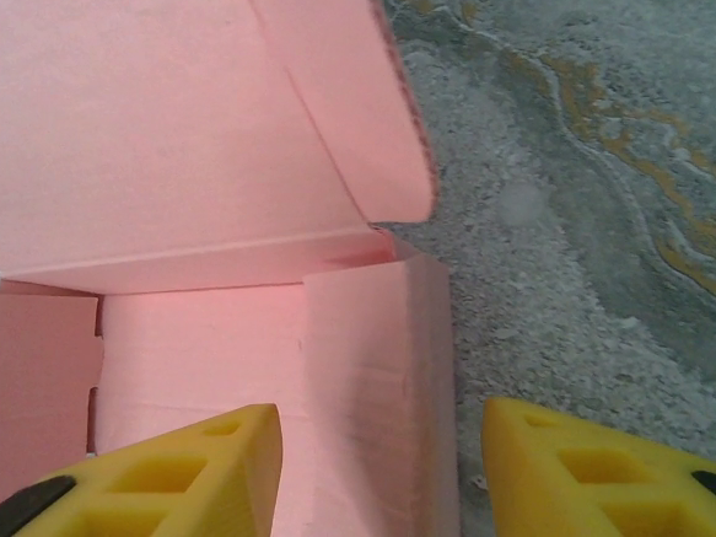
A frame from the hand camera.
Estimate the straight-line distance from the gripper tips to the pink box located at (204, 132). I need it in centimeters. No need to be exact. 6 centimeters
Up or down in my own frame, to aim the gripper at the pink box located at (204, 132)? up
